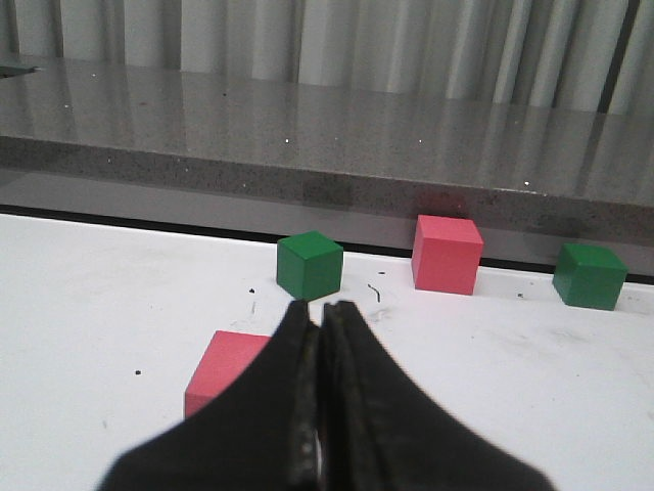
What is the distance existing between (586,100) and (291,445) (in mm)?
1222

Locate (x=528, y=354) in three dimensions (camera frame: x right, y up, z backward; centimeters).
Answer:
(17.5, -11.5, -44.0)

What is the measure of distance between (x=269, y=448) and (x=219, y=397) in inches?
0.71

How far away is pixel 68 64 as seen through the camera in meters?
1.100

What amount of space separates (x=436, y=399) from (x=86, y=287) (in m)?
0.337

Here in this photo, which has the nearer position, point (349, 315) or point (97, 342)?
point (349, 315)

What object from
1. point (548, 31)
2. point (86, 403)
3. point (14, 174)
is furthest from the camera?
point (548, 31)

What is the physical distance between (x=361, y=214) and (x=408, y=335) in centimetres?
17.4

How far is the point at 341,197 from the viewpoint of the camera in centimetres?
57.6

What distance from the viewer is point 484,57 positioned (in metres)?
1.125

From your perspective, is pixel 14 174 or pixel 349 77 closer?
pixel 14 174

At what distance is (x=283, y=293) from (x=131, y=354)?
153mm

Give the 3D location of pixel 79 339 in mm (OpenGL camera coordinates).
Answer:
(-203, -95, -413)

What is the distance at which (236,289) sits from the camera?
500 millimetres

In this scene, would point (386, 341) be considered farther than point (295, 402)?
Yes

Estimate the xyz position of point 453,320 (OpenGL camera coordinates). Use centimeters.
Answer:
(11.9, -9.3, -47.8)

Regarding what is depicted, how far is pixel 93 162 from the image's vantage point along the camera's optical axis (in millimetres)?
589

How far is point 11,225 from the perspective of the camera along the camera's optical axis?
0.588 m

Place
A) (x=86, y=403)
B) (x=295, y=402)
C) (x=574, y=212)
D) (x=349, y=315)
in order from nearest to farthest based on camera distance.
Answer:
(x=295, y=402), (x=349, y=315), (x=86, y=403), (x=574, y=212)

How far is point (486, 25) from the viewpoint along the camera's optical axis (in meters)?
1.091

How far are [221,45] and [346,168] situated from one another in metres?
0.723

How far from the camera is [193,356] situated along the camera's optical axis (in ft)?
1.326

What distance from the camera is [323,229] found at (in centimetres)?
59.7
